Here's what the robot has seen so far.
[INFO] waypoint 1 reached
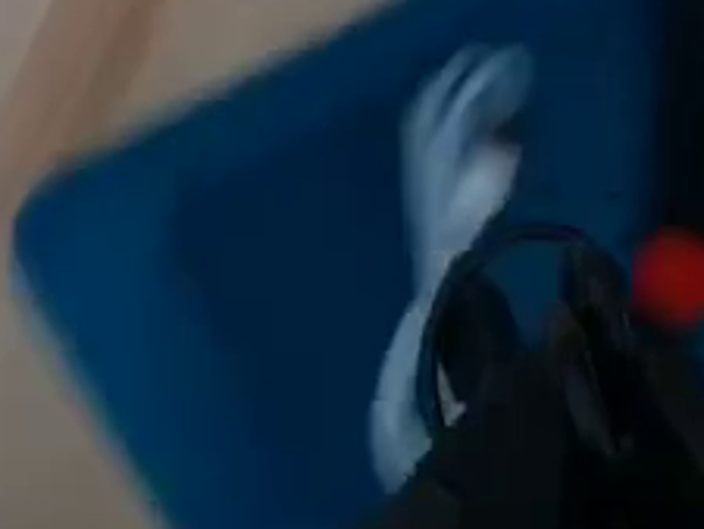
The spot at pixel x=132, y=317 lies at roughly 10.2 inches from the camera.
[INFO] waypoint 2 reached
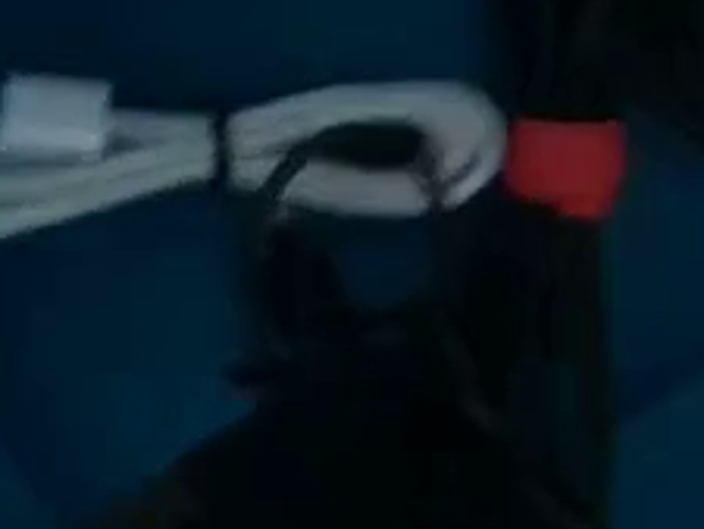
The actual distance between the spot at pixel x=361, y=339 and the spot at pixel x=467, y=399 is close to 1.1 inches.
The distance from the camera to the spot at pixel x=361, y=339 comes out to 8.2 inches.
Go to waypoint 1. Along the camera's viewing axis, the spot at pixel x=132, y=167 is 9.0 inches out.
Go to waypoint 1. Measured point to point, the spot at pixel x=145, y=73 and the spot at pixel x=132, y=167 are 2.5 inches apart.
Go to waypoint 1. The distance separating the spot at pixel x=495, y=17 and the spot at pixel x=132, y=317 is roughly 4.7 inches.
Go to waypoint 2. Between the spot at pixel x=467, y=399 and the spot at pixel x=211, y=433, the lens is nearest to the spot at pixel x=467, y=399.
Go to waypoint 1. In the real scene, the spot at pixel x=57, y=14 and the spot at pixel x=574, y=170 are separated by 5.7 inches, point to point.
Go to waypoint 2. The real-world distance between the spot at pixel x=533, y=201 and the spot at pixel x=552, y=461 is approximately 2.0 inches.
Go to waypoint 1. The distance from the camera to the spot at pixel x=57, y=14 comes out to 11.1 inches.
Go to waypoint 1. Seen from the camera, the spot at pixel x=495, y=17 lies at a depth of 10.4 inches.
